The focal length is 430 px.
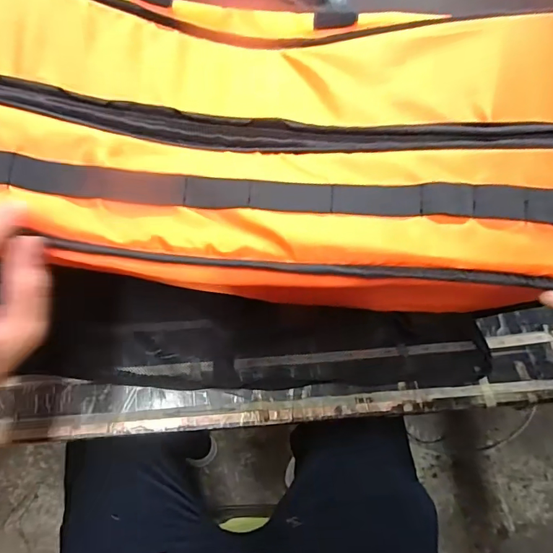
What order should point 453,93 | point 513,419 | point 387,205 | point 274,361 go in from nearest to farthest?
point 387,205, point 453,93, point 274,361, point 513,419

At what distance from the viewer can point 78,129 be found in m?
0.32

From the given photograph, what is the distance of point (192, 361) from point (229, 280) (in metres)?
0.24

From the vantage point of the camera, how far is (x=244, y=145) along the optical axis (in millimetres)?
357

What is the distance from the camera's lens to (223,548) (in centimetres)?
59.1

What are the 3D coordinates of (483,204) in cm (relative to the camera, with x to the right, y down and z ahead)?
(14.4, -5.0, 33.3)

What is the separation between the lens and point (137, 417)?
1.593 feet

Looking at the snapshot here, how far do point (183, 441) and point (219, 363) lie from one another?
2.142 ft

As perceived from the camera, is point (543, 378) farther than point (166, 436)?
No

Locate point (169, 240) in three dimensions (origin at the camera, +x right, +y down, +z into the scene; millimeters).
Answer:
(-83, -27, 318)

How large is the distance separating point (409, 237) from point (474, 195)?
0.181 feet

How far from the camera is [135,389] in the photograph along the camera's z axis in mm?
498

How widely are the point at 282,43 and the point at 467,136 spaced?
0.598 ft

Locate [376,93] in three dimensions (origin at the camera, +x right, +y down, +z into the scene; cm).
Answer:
(8.1, -15.5, 38.8)

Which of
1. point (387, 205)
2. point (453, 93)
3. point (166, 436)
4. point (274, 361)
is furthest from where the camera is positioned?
point (166, 436)

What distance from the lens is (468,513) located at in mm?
1221

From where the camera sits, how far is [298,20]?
40.7 cm

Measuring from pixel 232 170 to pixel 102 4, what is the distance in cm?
19.1

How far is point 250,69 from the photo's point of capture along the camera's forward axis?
393 mm

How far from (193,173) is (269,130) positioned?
7.8cm

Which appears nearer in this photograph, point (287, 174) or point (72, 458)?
point (287, 174)

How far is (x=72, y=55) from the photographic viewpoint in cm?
34.5

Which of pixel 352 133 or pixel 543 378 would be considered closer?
pixel 352 133
